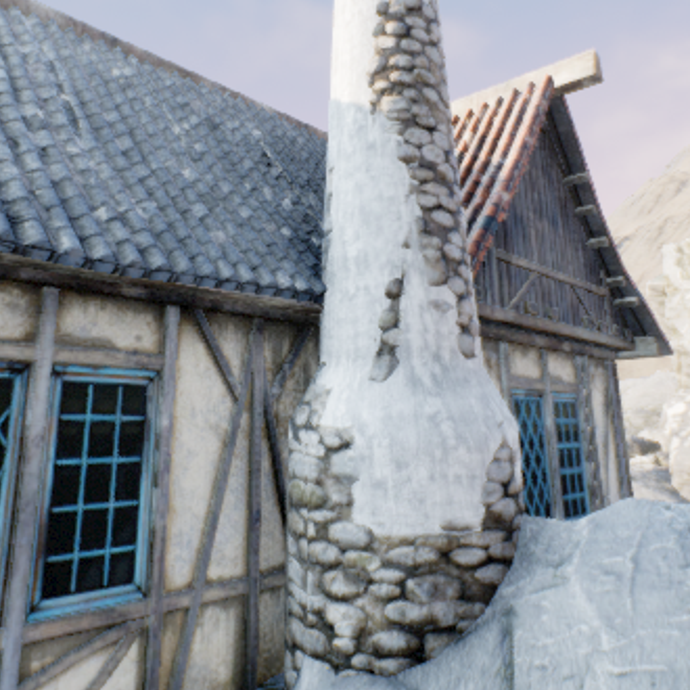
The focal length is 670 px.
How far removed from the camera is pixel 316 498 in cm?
455

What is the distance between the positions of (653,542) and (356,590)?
179cm

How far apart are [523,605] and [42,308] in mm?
3294

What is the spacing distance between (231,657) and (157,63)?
5.73 metres

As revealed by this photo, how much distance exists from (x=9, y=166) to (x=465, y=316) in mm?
3185

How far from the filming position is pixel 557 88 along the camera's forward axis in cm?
733

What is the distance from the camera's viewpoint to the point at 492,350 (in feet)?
21.5

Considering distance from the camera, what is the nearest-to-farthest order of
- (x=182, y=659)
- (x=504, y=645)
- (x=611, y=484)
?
(x=504, y=645), (x=182, y=659), (x=611, y=484)

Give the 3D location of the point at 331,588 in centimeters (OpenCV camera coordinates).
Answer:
(-10, 144, 441)

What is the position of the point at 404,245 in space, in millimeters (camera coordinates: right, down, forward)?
(425, -741, 4786)

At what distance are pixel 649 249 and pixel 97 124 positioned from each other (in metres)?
82.0

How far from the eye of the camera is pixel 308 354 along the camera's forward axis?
5.55m

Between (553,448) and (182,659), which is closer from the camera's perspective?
(182,659)

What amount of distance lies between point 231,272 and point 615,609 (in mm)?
2944

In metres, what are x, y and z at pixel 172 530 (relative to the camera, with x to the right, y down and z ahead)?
(-1.11, 1.13, 4.48)

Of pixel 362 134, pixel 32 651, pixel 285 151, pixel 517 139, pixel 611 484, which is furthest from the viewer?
pixel 611 484

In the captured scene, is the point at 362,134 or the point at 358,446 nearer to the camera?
the point at 358,446

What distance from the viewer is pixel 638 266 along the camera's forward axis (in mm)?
76067

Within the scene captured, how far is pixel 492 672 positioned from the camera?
4.05m

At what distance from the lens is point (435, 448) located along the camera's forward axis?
4.36 m

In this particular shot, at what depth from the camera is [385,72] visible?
16.5ft

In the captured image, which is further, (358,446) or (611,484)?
(611,484)

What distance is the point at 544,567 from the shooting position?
14.6 ft
